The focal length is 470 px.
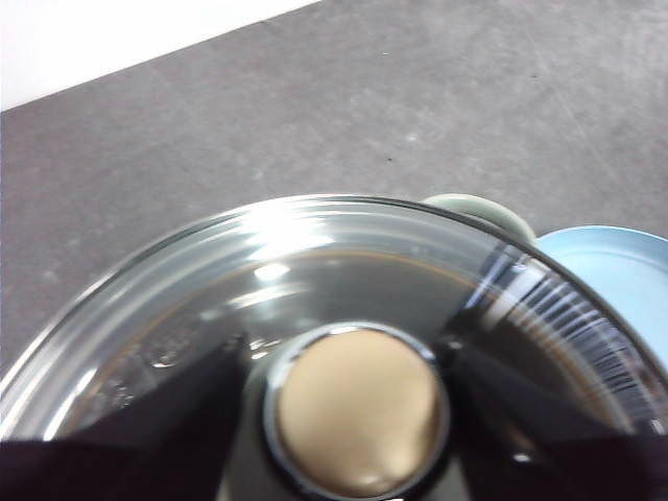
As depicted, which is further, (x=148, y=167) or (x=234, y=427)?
(x=148, y=167)

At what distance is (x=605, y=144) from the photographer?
0.47m

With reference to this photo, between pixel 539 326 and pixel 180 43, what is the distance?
523 mm

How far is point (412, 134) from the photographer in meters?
0.47

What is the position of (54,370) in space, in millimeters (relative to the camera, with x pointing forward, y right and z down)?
(171, -103, 43)

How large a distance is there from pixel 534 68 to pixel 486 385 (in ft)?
1.79

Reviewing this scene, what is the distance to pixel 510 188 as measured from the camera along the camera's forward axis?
0.43 m

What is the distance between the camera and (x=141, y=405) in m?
0.09

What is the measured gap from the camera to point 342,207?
0.22 meters

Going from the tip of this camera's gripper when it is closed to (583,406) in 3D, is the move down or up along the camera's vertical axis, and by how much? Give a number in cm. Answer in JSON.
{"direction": "down", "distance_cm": 3.3}

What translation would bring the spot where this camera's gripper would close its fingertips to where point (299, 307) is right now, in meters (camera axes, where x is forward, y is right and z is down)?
(0.086, -0.020, -0.005)

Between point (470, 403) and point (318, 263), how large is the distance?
119mm

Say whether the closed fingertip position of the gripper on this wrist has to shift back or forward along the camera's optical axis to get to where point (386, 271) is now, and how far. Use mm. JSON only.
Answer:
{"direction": "forward", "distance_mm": 91}

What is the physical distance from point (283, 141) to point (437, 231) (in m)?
0.28

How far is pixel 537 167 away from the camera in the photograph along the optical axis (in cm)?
44.9

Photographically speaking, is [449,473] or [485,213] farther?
[485,213]

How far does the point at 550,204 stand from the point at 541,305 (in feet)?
0.82

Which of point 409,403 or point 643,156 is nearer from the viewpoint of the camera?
point 409,403

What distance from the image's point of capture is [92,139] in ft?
1.50

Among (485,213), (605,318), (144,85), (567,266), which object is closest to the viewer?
(605,318)

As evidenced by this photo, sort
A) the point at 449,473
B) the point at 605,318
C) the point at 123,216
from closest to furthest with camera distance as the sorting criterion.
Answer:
the point at 449,473
the point at 605,318
the point at 123,216

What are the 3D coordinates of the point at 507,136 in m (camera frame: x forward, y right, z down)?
(0.476, 0.166, -0.115)

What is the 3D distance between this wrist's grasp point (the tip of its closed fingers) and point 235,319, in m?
0.09

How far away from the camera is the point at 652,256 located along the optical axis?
1.215 ft

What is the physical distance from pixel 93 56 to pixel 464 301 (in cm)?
48.6

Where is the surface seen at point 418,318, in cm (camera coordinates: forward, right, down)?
(21.2, 3.4, 3.0)

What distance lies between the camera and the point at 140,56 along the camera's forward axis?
535 millimetres
